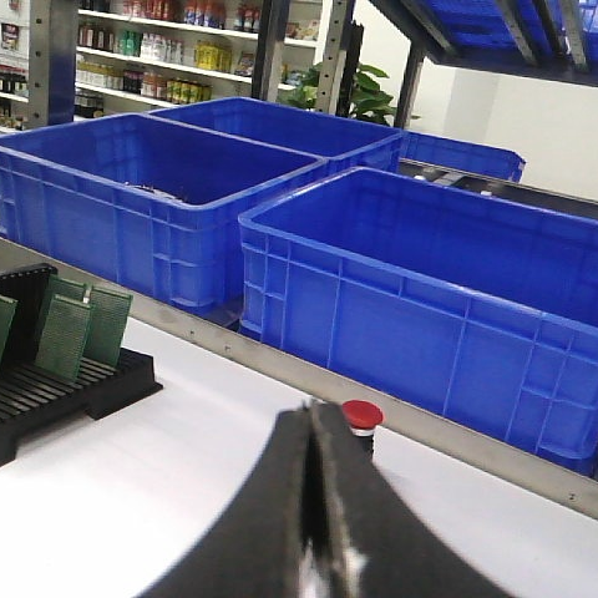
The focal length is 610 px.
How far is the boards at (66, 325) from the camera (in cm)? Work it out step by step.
True size ~ 7.4 cm
Opposite edges: (54, 373), (73, 299)
Size in pixels = sqrt((73 - 54)**2 + (373 - 299)**2) = 76 px
Depth = focal length * true size / size in pixels = 610 * 7.4 / 76 = 59.4 cm
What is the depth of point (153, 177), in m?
1.166
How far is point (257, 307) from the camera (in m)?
0.731
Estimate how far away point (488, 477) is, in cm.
61.1
